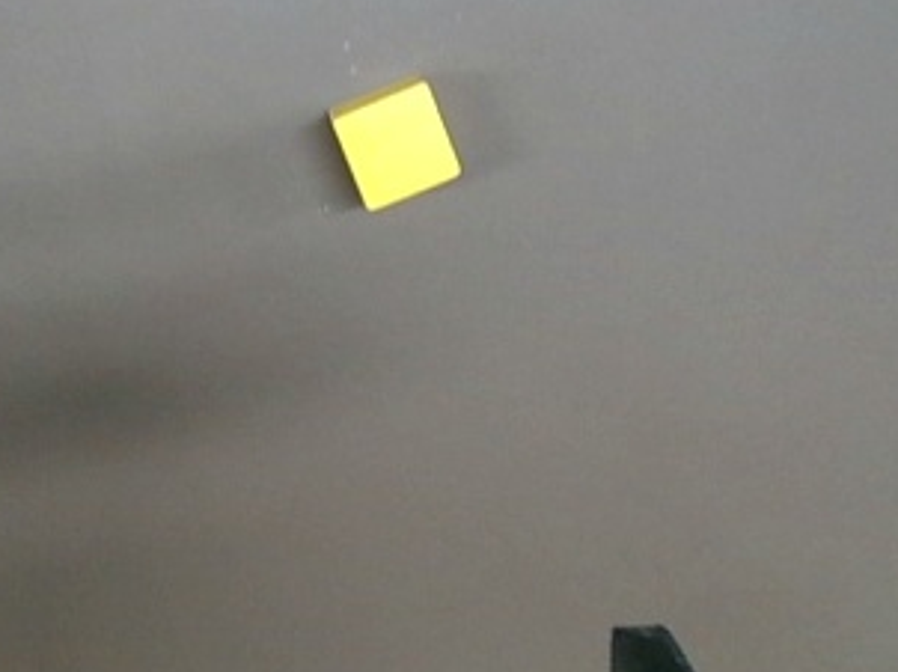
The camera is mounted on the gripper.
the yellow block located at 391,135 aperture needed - 5.3cm
